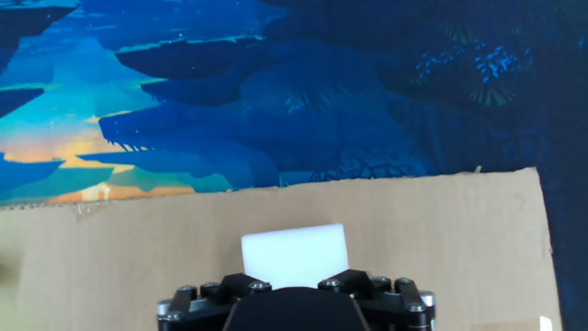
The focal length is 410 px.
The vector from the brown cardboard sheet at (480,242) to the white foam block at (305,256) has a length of 134 millimeters.
